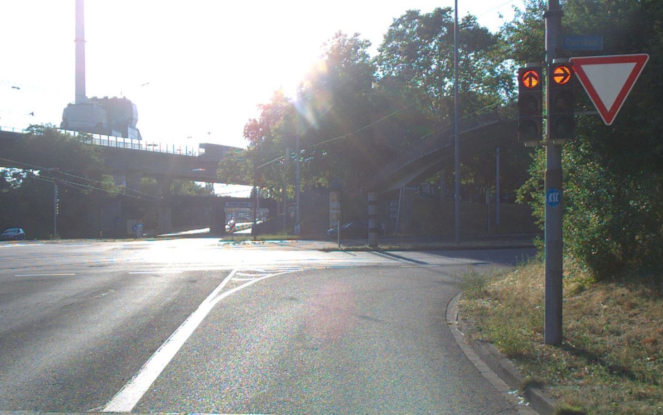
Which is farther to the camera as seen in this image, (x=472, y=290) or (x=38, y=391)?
(x=472, y=290)

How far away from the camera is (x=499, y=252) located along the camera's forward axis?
1248 inches

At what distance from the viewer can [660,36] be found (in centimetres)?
1057

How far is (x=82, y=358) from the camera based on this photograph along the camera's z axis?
311 inches

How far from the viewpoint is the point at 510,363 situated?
749 centimetres

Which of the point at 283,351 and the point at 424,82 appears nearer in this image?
the point at 283,351

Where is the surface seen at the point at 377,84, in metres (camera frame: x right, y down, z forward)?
(4.96, -12.64, 79.26)

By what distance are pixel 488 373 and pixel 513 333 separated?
2.21ft

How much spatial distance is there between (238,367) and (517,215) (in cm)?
7343

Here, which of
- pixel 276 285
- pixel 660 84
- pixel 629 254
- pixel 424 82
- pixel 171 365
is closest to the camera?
pixel 171 365

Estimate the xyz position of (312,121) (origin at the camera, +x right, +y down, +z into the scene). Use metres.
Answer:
(-2.07, -8.82, 79.25)

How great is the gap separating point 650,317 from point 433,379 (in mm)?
3388

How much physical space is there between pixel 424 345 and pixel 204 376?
10.2 feet

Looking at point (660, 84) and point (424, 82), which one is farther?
point (424, 82)

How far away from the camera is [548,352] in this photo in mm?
8054

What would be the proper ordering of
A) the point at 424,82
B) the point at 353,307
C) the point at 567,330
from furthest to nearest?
the point at 424,82 → the point at 353,307 → the point at 567,330

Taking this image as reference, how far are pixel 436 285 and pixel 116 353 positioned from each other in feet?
33.8

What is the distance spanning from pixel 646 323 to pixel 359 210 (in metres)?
67.6

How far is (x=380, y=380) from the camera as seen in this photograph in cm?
713

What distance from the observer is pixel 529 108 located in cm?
844

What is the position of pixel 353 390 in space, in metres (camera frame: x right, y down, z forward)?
(0.20, 1.59, 6.64)

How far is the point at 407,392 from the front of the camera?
6.71 metres

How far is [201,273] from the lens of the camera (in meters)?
19.8
